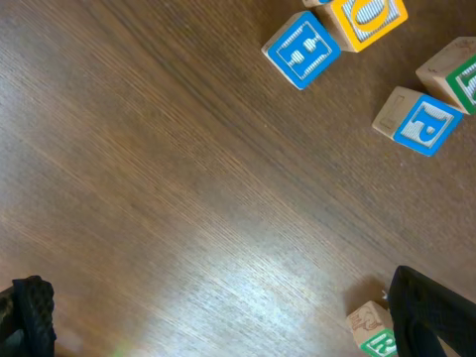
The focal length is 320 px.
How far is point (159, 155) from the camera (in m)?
0.237
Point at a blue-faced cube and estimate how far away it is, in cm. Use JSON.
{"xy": [301, 50], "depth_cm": 17.5}
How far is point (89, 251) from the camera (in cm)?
27.7
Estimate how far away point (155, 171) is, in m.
0.243
